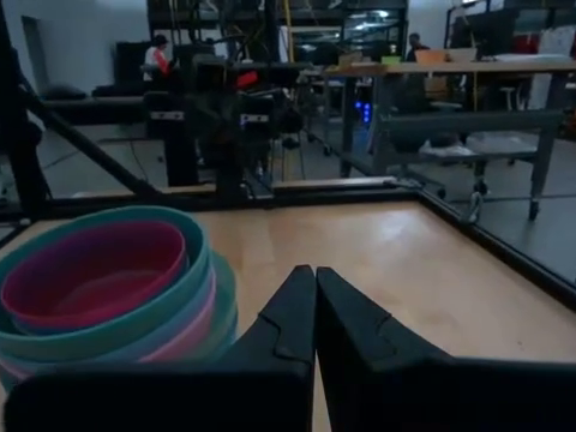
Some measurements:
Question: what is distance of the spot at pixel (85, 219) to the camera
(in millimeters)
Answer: Depth: 295 millimeters.

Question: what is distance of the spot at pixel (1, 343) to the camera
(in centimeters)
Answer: 19.9 centimeters, roughly.

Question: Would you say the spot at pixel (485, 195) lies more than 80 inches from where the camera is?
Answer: Yes.

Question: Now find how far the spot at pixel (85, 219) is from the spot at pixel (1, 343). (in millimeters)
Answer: The distance is about 116 millimeters.

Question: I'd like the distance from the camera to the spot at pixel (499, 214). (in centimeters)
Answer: Roughly 307.4 centimeters from the viewpoint.

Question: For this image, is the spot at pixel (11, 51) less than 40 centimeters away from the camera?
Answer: No.

